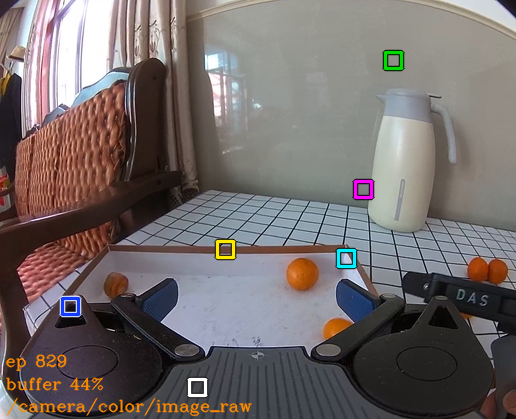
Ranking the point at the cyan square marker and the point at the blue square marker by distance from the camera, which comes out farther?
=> the point at the cyan square marker
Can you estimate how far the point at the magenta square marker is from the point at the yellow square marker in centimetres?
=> 40.5 centimeters
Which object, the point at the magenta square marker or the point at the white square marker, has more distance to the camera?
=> the point at the magenta square marker
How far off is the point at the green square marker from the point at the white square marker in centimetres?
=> 63.6 centimeters
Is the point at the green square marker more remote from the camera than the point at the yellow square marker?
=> yes
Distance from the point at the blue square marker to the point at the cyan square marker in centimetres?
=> 28.2 centimeters
